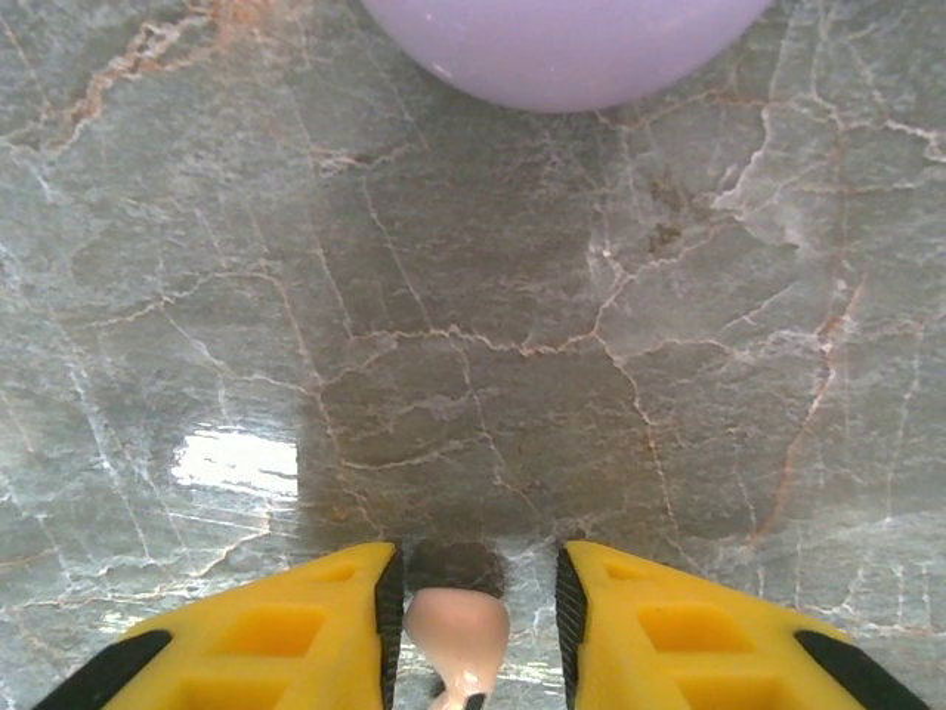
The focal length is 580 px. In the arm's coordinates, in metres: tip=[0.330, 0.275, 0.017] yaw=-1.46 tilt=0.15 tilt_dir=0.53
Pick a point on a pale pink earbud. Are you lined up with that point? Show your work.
Pale pink earbud: at (458, 627)
Where the gripper would land: (481, 567)
Gap right in the image: about -0.002 m
Gap up in the image: about -0.004 m
Image right, in the arm's axes = (cos(yaw), sin(yaw)) = (cos(-1.46), sin(-1.46)) = (0.111, -0.994)
Image up, in the arm's axes = (-sin(yaw), cos(yaw)) = (0.994, 0.111)
Move = gap right * image right + gap up * image up = -0.002 * (0.111, -0.994) + (-0.004) * (0.994, 0.111) = (-0.004, 0.002) m
New position = tip + move = (0.330, 0.275) + (-0.004, 0.002) = (0.326, 0.277) m
Distance to move = sqrt((-0.004)^2 + 0.002^2) = 0.004 m
Lined up (within 0.02 m)? 0.004 < 0.02, so yes
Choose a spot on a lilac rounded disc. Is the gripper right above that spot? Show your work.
Lilac rounded disc: at (537, 55)
Where the gripper would land: (481, 567)
Gap right in the image: about 0.007 m
Gap up in the image: about 0.072 m
Image right, in the arm's axes = (cos(yaw), sin(yaw)) = (cos(-1.46), sin(-1.46)) = (0.111, -0.994)
Image up, in the arm's axes = (-sin(yaw), cos(yaw)) = (0.994, 0.111)
Move = gap right * image right + gap up * image up = 0.007 * (0.111, -0.994) + 0.072 * (0.994, 0.111) = (0.072, 0.001) m
New position = tip + move = (0.330, 0.275) + (0.072, 0.001) = (0.402, 0.276) m
Distance to move = sqrt(0.072^2 + 0.001^2) = 0.072 m
Lined up (within 0.02 m)? 0.072 >= 0.02, so no
